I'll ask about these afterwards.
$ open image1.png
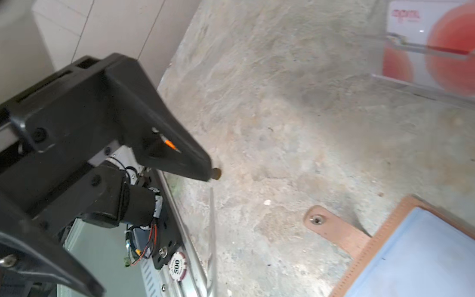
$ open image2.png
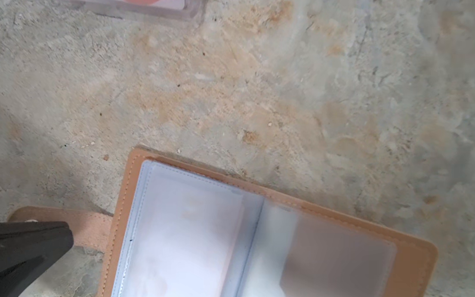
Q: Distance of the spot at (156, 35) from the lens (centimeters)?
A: 17.3
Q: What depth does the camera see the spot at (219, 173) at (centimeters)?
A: 16.5
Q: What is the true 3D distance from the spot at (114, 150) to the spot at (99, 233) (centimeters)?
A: 4.9
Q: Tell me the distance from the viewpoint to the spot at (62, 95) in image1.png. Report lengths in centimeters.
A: 14.6
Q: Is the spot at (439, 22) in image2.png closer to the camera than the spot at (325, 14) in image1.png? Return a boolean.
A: true
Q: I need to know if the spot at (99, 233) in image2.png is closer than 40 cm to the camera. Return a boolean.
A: true
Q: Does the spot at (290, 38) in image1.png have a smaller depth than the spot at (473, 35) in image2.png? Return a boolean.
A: false
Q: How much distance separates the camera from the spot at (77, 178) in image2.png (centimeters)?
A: 17.4
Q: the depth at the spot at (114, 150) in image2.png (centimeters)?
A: 17.3
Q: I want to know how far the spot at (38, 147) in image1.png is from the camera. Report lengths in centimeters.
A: 14.2
